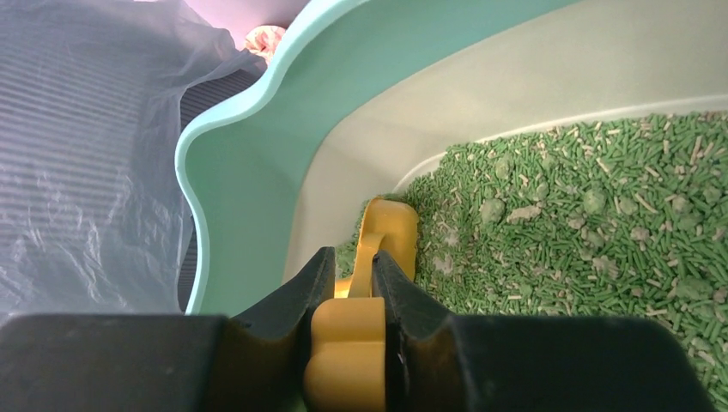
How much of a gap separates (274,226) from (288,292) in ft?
0.542

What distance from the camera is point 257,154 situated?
0.743ft

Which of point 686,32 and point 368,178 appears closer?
point 686,32

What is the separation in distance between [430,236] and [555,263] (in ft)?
0.286

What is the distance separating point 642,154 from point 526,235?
0.207 feet

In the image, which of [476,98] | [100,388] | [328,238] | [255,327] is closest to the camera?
[100,388]

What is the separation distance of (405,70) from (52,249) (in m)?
0.213

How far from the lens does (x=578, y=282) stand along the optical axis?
17.2cm

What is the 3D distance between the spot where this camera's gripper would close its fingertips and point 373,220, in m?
0.058

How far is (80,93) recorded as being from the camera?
0.718ft

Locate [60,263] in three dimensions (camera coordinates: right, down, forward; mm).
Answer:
(-171, 30, 210)

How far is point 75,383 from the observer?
31mm

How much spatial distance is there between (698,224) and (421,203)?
0.150 m

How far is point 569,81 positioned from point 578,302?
99 mm

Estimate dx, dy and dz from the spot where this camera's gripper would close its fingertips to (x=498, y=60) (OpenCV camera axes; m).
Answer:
(0.060, -0.080, 0.002)

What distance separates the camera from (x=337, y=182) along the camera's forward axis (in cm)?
27.0

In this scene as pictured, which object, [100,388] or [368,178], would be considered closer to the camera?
[100,388]

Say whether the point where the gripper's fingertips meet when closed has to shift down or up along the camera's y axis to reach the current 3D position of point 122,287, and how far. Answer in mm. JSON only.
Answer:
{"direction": "down", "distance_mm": 31}

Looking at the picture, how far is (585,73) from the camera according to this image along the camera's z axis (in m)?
0.149

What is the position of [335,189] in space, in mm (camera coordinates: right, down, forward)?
(-18, -16, 272)

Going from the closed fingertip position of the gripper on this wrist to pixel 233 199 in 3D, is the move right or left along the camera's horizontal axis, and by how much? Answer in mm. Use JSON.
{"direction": "left", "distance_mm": 73}

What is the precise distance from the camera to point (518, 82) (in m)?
0.165

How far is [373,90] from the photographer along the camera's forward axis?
0.186 m

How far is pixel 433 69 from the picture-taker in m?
0.165

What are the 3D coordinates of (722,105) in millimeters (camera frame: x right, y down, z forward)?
(139, -40, 141)

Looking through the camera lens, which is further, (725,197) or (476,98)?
(476,98)

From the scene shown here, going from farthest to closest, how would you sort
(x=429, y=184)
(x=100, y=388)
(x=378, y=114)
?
(x=429, y=184)
(x=378, y=114)
(x=100, y=388)
